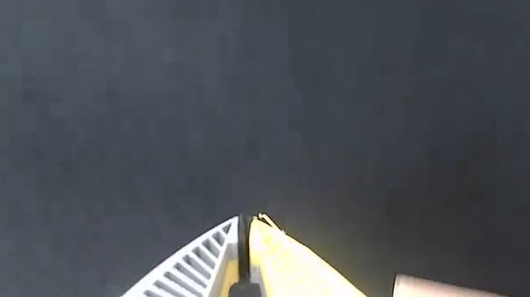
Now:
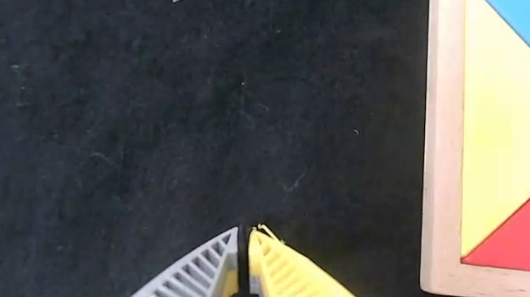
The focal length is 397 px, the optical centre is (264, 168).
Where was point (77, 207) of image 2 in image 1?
out of view
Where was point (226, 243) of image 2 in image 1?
on the gripper
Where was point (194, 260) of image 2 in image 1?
on the gripper
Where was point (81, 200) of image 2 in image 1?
out of view
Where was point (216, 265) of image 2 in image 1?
on the gripper
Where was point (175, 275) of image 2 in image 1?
on the gripper
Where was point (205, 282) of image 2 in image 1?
on the gripper
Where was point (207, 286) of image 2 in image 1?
on the gripper
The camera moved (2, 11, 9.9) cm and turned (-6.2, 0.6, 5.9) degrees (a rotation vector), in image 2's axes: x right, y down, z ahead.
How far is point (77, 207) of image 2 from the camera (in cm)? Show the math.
In image 1: out of view, so can't triangulate
Depth ≈ 13.6 cm
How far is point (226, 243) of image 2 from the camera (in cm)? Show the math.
In image 1: it moves with the camera, so can't triangulate
Depth ≈ 11.9 cm
